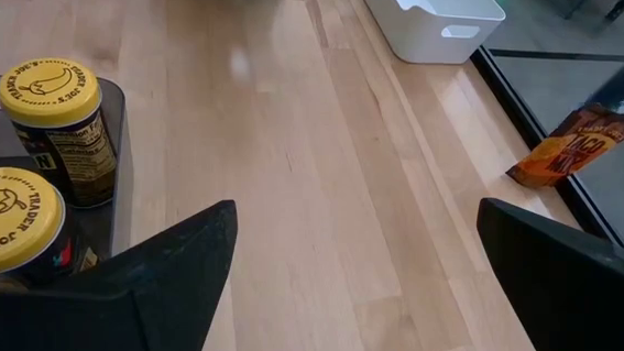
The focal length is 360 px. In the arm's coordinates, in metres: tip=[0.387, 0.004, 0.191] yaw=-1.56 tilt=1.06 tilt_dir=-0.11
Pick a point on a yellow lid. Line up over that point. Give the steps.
Yellow lid: pixel (15, 203)
Where the gripper would land: (276, 349)
Gap right in the image ≈ -0.138 m
Gap up in the image ≈ 0.031 m
Image right, in the arm's axes = (cos(yaw), sin(yaw)) = (cos(-1.56), sin(-1.56)) = (0.011, -1.000)
Image up, in the arm's axes = (-sin(yaw), cos(yaw)) = (1.000, 0.011)
Move = gap right × image right + gap up × image up = -0.138 × (0.011, -1.000) + 0.031 × (1.000, 0.011) = (0.029, 0.138) m
Goal = tip + move = (0.387, 0.004) + (0.029, 0.138) = (0.416, 0.142) m
Distance to move = √(0.029² + 0.138²) = 0.141 m
Lined up already (within 0.02 m)? 0.141 ≥ 0.02, so no
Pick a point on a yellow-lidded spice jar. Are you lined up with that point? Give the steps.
Yellow-lidded spice jar: pixel (50, 95)
Where the gripper would land: (276, 349)
Gap right in the image ≈ -0.151 m
Gap up in the image ≈ 0.098 m
Image right, in the arm's axes = (cos(yaw), sin(yaw)) = (cos(-1.56), sin(-1.56)) = (0.011, -1.000)
Image up, in the arm's axes = (-sin(yaw), cos(yaw)) = (1.000, 0.011)
Move = gap right × image right + gap up × image up = -0.151 × (0.011, -1.000) + 0.098 × (1.000, 0.011) = (0.096, 0.152) m
Goal = tip + move = (0.387, 0.004) + (0.096, 0.152) = (0.483, 0.156) m
Distance to move = √(0.096² + 0.152²) = 0.180 m
Lined up (within 0.02 m)? 0.180 ≥ 0.02, so no
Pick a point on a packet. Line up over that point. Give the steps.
Packet: pixel (595, 128)
Where the gripper would land: (276, 349)
Gap right in the image ≈ 0.283 m
Gap up in the image ≈ 0.184 m
Image right, in the arm's axes = (cos(yaw), sin(yaw)) = (cos(-1.56), sin(-1.56)) = (0.011, -1.000)
Image up, in the arm's axes = (-sin(yaw), cos(yaw)) = (1.000, 0.011)
Move = gap right × image right + gap up × image up = 0.283 × (0.011, -1.000) + 0.184 × (1.000, 0.011) = (0.187, -0.281) m
Goal = tip + move = (0.387, 0.004) + (0.187, -0.281) = (0.574, -0.277) m
Distance to move = √(0.187² + (-0.281)²) = 0.338 m
Lined up already (within 0.02 m)? 0.338 ≥ 0.02, so no
